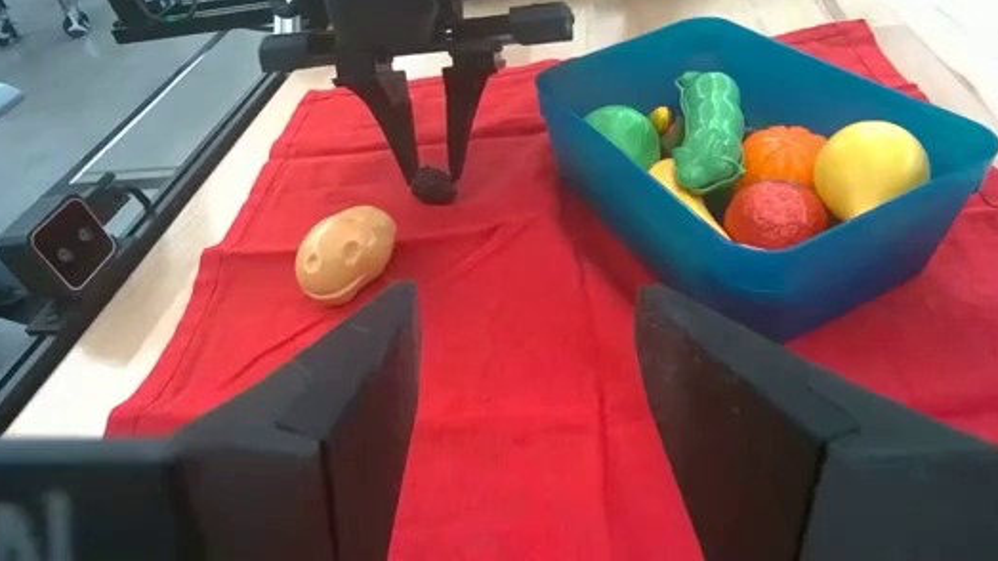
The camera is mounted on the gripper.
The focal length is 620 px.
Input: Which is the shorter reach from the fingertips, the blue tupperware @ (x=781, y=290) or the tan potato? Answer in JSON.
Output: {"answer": "blue tupperware"}
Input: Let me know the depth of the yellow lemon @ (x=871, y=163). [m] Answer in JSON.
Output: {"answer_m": 0.257}
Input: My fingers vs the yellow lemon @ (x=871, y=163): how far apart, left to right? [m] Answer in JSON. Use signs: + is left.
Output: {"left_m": -0.155}
